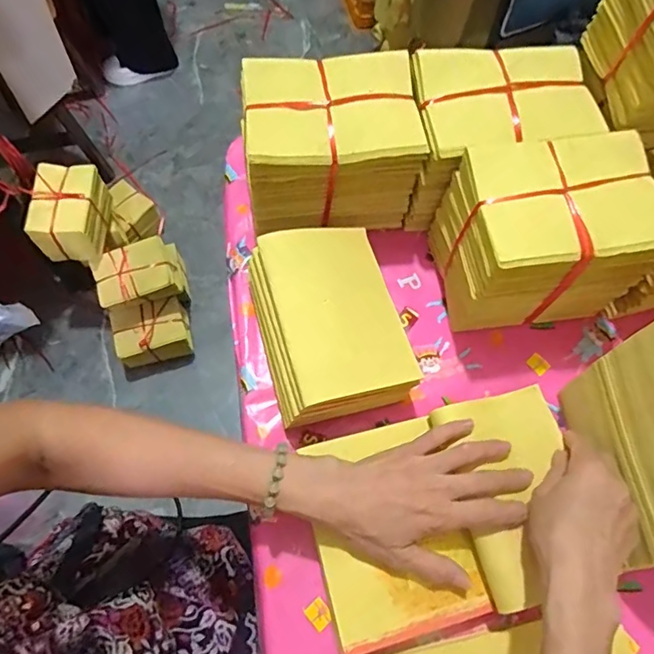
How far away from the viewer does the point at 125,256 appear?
1.083 meters

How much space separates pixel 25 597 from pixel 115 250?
0.839 m

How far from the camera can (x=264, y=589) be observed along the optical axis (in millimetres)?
417

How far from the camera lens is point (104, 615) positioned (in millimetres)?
452

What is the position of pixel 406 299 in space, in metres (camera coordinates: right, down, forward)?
(0.085, -0.030, 0.530)

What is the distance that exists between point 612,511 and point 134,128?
1561 mm

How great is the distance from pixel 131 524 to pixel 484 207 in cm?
48.7

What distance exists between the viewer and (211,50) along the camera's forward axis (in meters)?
1.556

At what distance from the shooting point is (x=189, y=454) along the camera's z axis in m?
0.365

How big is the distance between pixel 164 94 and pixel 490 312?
4.674 feet

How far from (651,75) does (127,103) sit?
1.503 meters

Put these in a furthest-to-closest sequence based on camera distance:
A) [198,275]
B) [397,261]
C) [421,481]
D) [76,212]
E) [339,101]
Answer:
[198,275] → [76,212] → [397,261] → [339,101] → [421,481]

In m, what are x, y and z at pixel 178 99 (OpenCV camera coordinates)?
(-0.453, -0.695, 1.516)

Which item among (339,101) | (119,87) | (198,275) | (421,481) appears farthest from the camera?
(119,87)

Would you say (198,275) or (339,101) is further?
(198,275)

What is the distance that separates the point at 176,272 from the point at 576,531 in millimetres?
1025

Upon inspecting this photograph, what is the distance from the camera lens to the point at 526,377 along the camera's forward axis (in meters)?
0.501

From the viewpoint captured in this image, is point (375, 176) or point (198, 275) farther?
point (198, 275)

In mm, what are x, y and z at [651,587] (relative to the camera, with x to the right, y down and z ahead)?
(286, 230, 439)

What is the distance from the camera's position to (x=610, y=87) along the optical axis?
45.2 cm

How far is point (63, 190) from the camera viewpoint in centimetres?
100.2

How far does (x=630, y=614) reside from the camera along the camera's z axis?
0.434 meters
